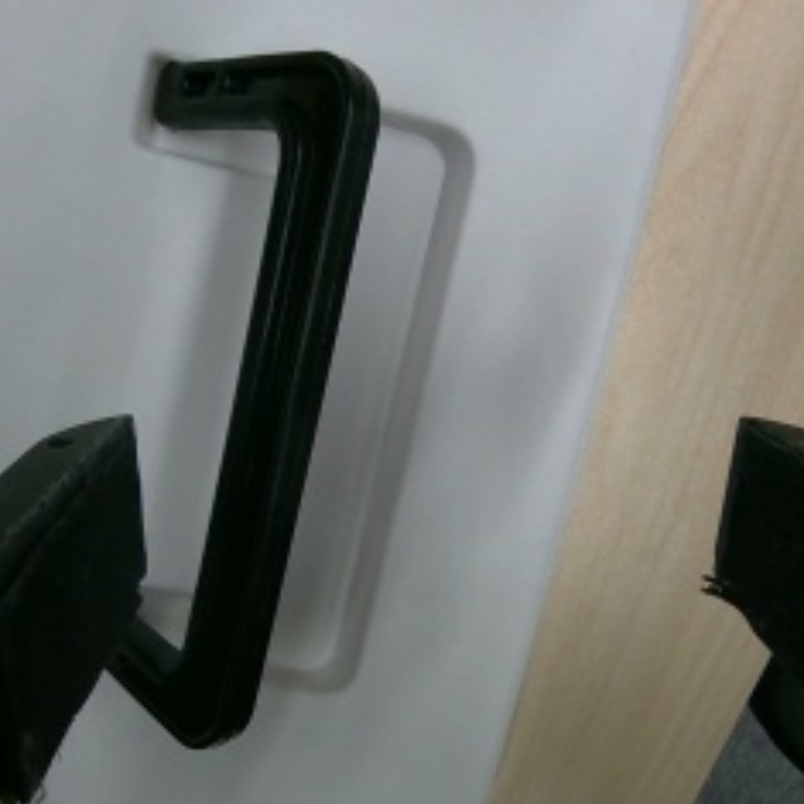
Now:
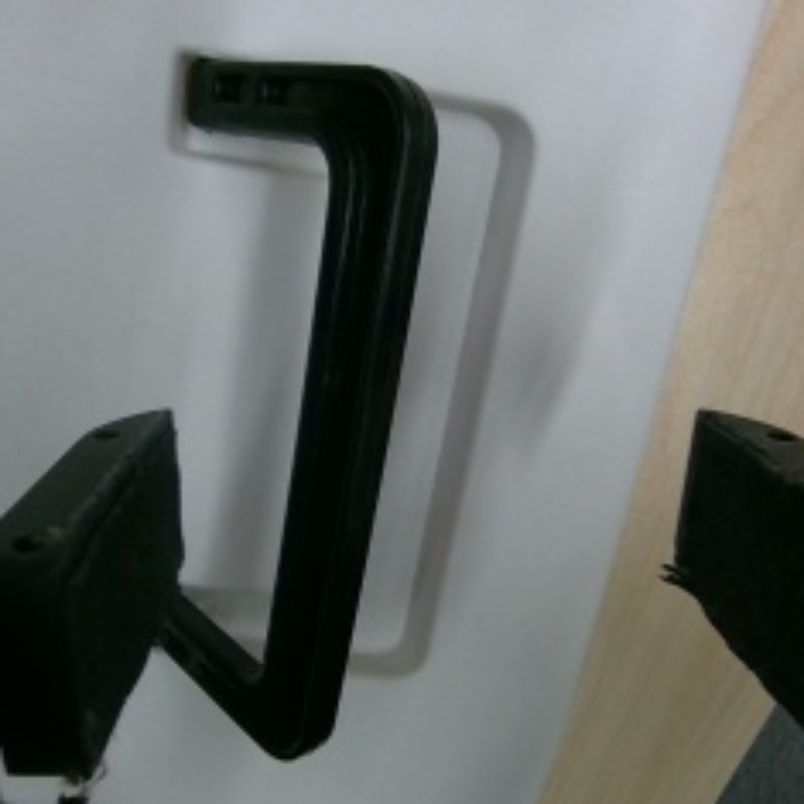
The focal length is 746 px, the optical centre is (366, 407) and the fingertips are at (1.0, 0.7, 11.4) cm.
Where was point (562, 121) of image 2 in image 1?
[501, 140]
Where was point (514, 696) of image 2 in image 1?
[448, 722]
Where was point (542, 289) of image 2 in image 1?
[478, 304]
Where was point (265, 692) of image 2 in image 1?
[182, 681]
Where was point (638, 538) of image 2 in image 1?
[573, 567]
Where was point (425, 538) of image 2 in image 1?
[361, 549]
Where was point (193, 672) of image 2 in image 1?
[113, 667]
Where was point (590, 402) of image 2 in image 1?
[527, 420]
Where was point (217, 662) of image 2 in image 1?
[140, 655]
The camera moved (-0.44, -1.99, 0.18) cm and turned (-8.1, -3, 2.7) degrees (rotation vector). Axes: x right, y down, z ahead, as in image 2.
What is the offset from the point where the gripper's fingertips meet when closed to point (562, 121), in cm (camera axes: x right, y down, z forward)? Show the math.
Same point in image 1: (501, 140)
Lens distortion: small
Corrected for the turn = (501, 140) rotated by (8.1, 3, -2.7) degrees = (536, 2)
Shift in y = 2 − 121 = -119 px
Pixels from centre = 2 − 407 = -405 px
Depth = (focal length × move down − pixels from centre × move ahead) ÷ shift = (746 × (-1.99) − (-405) × 0.18) ÷ (-119) = (-1484.54 − (-72.9)) ÷ (-119) = -1411.64 ÷ (-119) = 11.9 cm
Right of the camera = (x − centre x) × depth ÷ focal length = (562 − 366) × 11.9 ÷ 746 = 3.1 cm
Down from the camera = (y − centre y) × depth ÷ focal length = (121 − 407) × 11.9 ÷ 746 = -4.6 cm
Offset = (right, down, depth) − fingertips = (3.1, -4.6, 11.9) − (1.0, 0.7, 11.4) = (2.1, -5.3, 0.5) cm
Is that point where the fingertips would close? no
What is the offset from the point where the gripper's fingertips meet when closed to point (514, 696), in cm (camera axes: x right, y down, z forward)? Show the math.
Same point in image 1: (448, 722)
Lens distortion: small
Corrected for the turn = (448, 722) rotated by (8.1, 3, -2.7) degrees = (495, 601)
Shift in y = 601 − 696 = -95 px
Pixels from centre = 601 − 407 = 194 px
Depth = (focal length × move down − pixels from centre × move ahead) ÷ shift = (746 × (-1.99) − 194 × 0.18) ÷ (-95) = (-1484.54 − 34.92) ÷ (-95) = -1519.46 ÷ (-95) = 16.0 cm
Right of the camera = (x − centre x) × depth ÷ focal length = (514 − 366) × 16.0 ÷ 746 = 3.2 cm
Down from the camera = (y − centre y) × depth ÷ focal length = (696 − 407) × 16.0 ÷ 746 = 6.2 cm
Offset = (right, down, depth) − fingertips = (3.2, 6.2, 16.0) − (1.0, 0.7, 11.4) = (2.2, 5.5, 4.6) cm
Is that point where the fingertips would close? no
